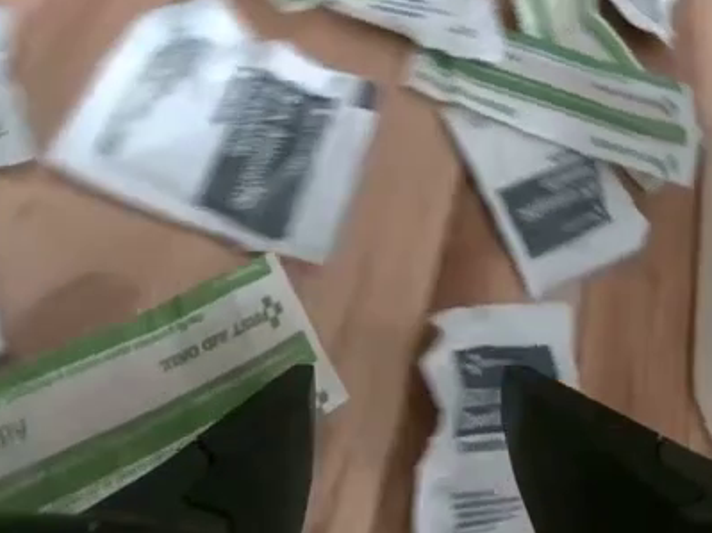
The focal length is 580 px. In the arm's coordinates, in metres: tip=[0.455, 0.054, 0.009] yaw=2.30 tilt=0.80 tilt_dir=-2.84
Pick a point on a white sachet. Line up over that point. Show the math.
White sachet: pixel (471, 521)
Spot straight below the gripper: (386, 394)
Gap right in the image ≈ 0.019 m
Gap up in the image ≈ -0.025 m
Image right, in the arm's axes = (cos(yaw), sin(yaw)) = (cos(2.30), sin(2.30)) = (-0.666, 0.746)
Image up, in the arm's axes = (-sin(yaw), cos(yaw)) = (-0.746, -0.666)
Move = gap right × image right + gap up × image up = 0.019 × (-0.666, 0.746) + (-0.025) × (-0.746, -0.666) = (0.006, 0.031) m
Goal = tip + move = (0.455, 0.054) + (0.006, 0.031) = (0.461, 0.085) m
Distance to move = √(0.006² + 0.031²) = 0.032 m
Already lined up (within 0.02 m)? 0.032 ≥ 0.02, so no
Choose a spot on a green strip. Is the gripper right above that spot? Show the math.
Green strip: pixel (36, 485)
Spot straight below the gripper: (386, 394)
Gap right in the image ≈ -0.063 m
Gap up in the image ≈ -0.019 m
Image right, in the arm's axes = (cos(yaw), sin(yaw)) = (cos(2.30), sin(2.30)) = (-0.666, 0.746)
Image up, in the arm's axes = (-sin(yaw), cos(yaw)) = (-0.746, -0.666)
Move = gap right × image right + gap up × image up = -0.063 × (-0.666, 0.746) + (-0.019) × (-0.746, -0.666) = (0.056, -0.034) m
Goal = tip + move = (0.455, 0.054) + (0.056, -0.034) = (0.511, 0.020) m
Distance to move = √(0.056² + (-0.034)²) = 0.066 m
Lined up (within 0.02 m)? 0.066 ≥ 0.02, so no
